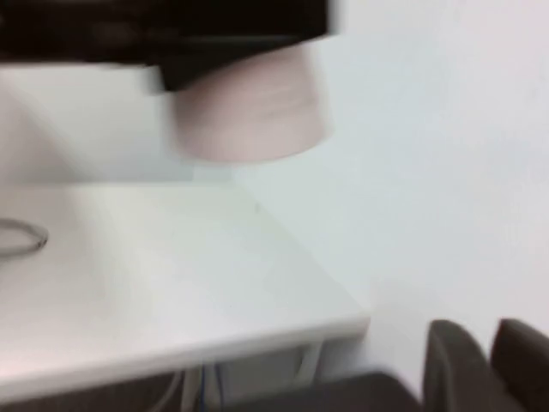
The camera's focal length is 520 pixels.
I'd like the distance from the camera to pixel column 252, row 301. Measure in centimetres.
74.9 cm
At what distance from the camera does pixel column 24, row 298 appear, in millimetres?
689 mm
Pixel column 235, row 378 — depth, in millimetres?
816 mm
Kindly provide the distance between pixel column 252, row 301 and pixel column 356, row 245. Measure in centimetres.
17.6 cm
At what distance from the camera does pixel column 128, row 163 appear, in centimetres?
115.2 cm
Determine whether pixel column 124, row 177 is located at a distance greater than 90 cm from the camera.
yes
